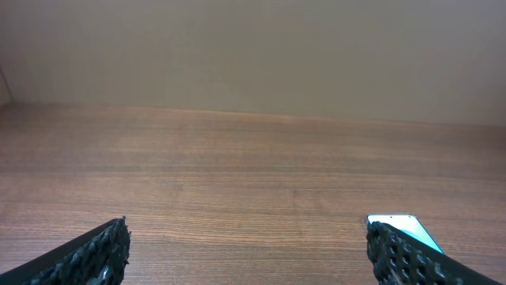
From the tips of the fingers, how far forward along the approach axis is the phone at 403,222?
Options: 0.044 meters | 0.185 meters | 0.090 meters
0.185 meters

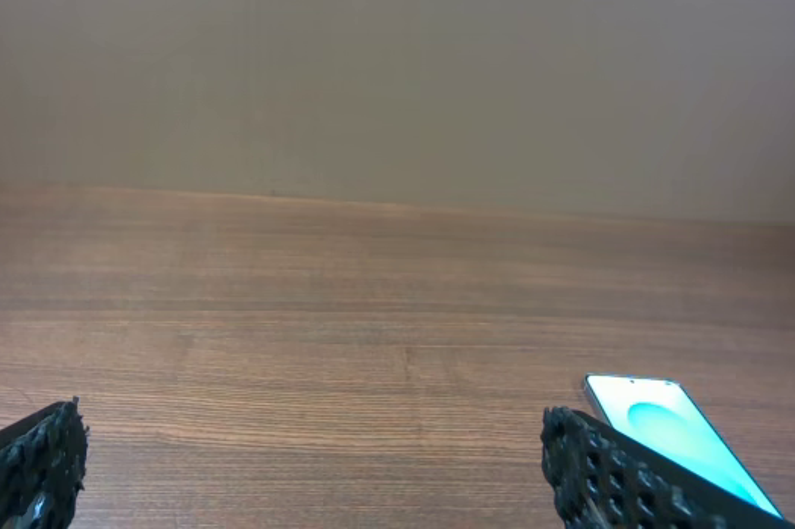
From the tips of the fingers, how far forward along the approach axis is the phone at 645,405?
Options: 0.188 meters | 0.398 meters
0.188 meters

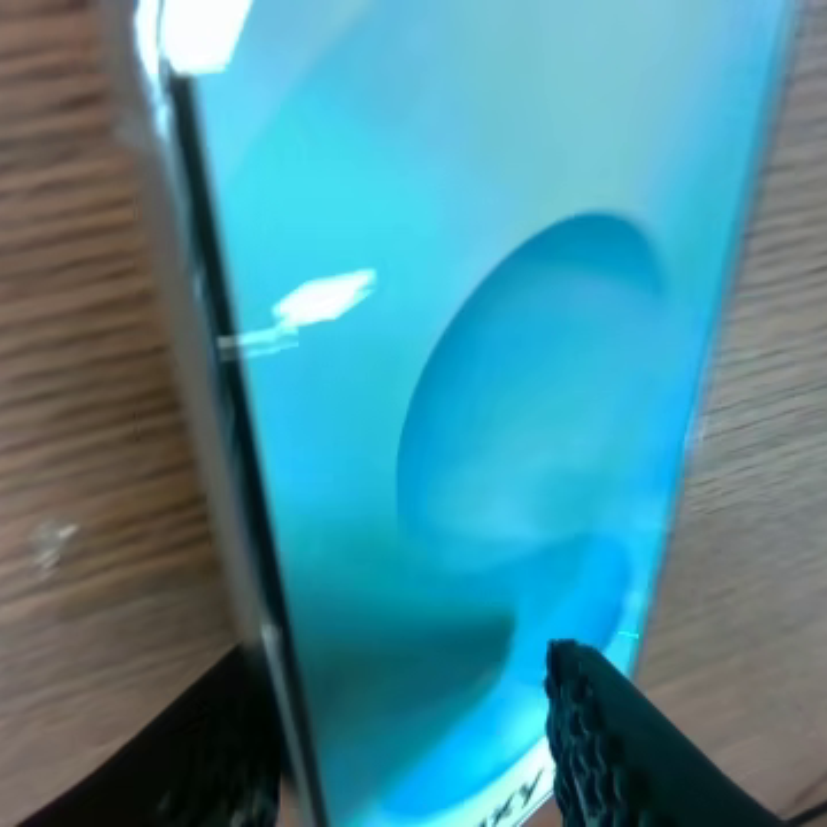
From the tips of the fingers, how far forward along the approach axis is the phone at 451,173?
0.006 meters

